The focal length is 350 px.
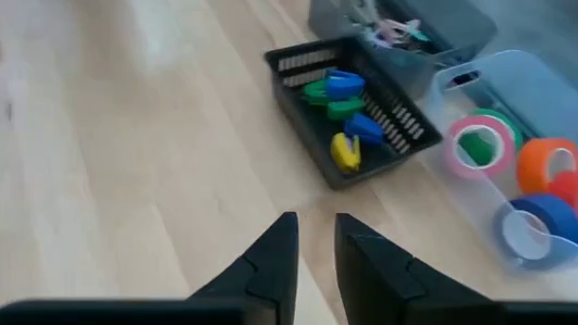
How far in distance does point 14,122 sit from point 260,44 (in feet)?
0.892

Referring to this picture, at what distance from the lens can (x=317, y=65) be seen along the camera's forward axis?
1.266 ft

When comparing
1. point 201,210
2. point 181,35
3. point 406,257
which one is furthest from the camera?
point 181,35

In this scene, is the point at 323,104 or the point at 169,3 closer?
the point at 323,104

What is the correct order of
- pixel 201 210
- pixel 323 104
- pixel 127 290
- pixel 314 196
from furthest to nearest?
1. pixel 323 104
2. pixel 314 196
3. pixel 201 210
4. pixel 127 290

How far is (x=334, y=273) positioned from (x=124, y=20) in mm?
378

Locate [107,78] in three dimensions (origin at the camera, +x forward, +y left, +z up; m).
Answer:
(0.372, 0.192, 0.089)

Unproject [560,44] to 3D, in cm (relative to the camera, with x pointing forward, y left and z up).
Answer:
(215.2, -164.6, 72.0)

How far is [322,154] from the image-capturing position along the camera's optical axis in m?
0.306

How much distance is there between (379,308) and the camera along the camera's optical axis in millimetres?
68

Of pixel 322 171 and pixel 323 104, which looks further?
pixel 323 104

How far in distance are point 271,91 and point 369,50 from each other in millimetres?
113

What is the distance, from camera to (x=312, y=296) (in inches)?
11.09

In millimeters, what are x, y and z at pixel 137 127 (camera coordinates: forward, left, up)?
(344, 148, 34)

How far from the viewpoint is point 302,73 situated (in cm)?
38.1

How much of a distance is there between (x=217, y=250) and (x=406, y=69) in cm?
24.9

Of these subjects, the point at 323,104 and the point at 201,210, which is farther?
the point at 323,104

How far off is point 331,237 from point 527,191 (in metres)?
0.198

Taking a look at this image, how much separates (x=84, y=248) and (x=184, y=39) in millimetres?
263

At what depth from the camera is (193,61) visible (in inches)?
15.94

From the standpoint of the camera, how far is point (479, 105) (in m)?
0.431

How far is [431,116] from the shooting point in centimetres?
33.4

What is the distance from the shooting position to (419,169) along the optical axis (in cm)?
36.8
